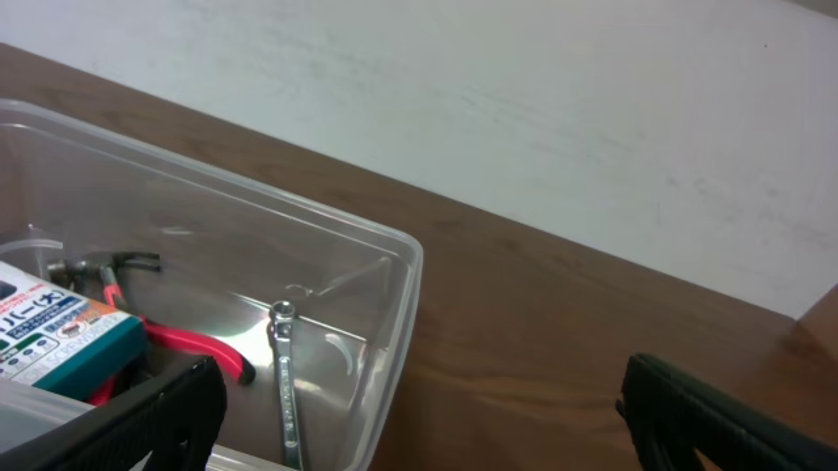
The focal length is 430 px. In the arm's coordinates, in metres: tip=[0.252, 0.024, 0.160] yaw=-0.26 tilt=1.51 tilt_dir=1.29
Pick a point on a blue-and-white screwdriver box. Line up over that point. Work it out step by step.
Blue-and-white screwdriver box: at (71, 340)
Where the gripper would land: below the picture
Gap right in the picture ≈ -0.151 m
Gap up in the picture ≈ 0.095 m
Picture right, in the arm's axes = (cos(yaw), sin(yaw)) = (cos(-0.26), sin(-0.26)) = (0.966, -0.257)
Picture up, in the arm's axes = (-sin(yaw), cos(yaw)) = (0.257, 0.966)
Move = gap right * picture right + gap up * picture up = -0.151 * (0.966, -0.257) + 0.095 * (0.257, 0.966) = (-0.121, 0.131) m
Target = tip + move = (0.252, 0.024) + (-0.121, 0.131) = (0.131, 0.155) m
Length of the move = sqrt((-0.121)^2 + 0.131^2) = 0.178 m
Lined up already (within 0.02 m)? 0.178 >= 0.02, so no
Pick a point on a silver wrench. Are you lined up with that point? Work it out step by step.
Silver wrench: at (283, 312)
Where the gripper would land: below the picture
Gap right in the picture ≈ -0.065 m
Gap up in the picture ≈ 0.199 m
Picture right, in the arm's axes = (cos(yaw), sin(yaw)) = (cos(-0.26), sin(-0.26)) = (0.966, -0.257)
Picture up, in the arm's axes = (-sin(yaw), cos(yaw)) = (0.257, 0.966)
Move = gap right * picture right + gap up * picture up = -0.065 * (0.966, -0.257) + 0.199 * (0.257, 0.966) = (-0.012, 0.209) m
Target = tip + move = (0.252, 0.024) + (-0.012, 0.209) = (0.240, 0.233) m
Length of the move = sqrt((-0.012)^2 + 0.209^2) = 0.209 m
Lined up (within 0.02 m)? 0.209 >= 0.02, so no
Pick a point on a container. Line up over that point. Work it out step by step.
Container: at (257, 247)
Where the gripper would land: below the picture
Gap right in the picture ≈ -0.093 m
Gap up in the picture ≈ 0.207 m
Picture right, in the arm's axes = (cos(yaw), sin(yaw)) = (cos(-0.26), sin(-0.26)) = (0.966, -0.257)
Picture up, in the arm's axes = (-sin(yaw), cos(yaw)) = (0.257, 0.966)
Move = gap right * picture right + gap up * picture up = -0.093 * (0.966, -0.257) + 0.207 * (0.257, 0.966) = (-0.037, 0.224) m
Target = tip + move = (0.252, 0.024) + (-0.037, 0.224) = (0.215, 0.248) m
Length of the move = sqrt((-0.037)^2 + 0.224^2) = 0.227 m
Lined up already (within 0.02 m)? 0.227 >= 0.02, so no
